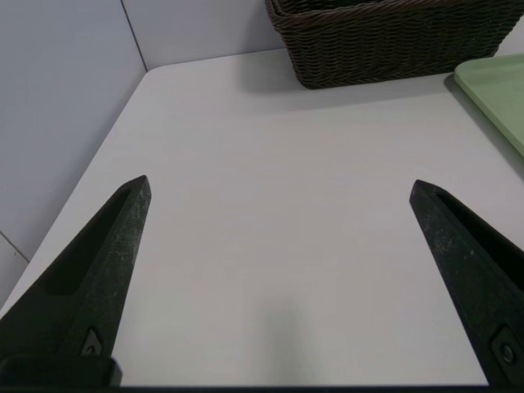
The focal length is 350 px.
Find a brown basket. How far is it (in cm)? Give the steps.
Pixel: (358, 41)
Edge pixels: (285, 44), (499, 44)
Size in pixels = 499 − 285 = 214 px
Actual size ≈ 24.6 cm
Distance = focal length × actual size ÷ size in pixels = 350 × 24.6 ÷ 214 = 40.2 cm
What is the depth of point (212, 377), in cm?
21.0
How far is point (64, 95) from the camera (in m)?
0.397
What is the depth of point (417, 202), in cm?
11.7
